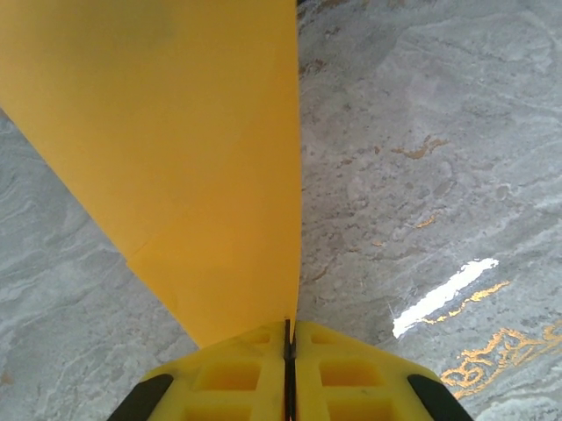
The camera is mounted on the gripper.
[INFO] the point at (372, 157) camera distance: 10 centimetres
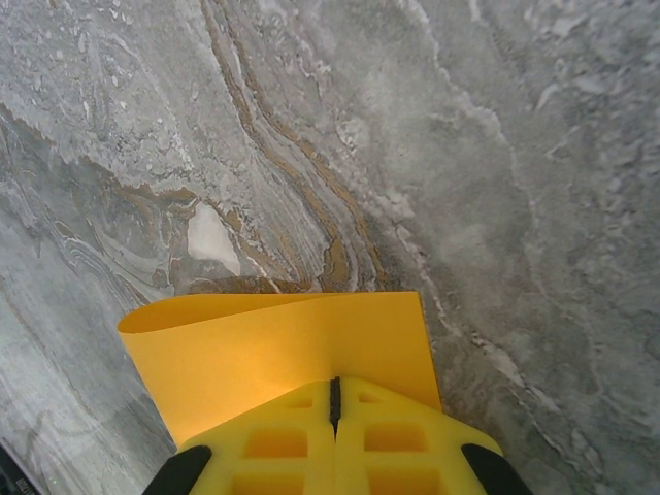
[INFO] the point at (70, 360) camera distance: 21 centimetres
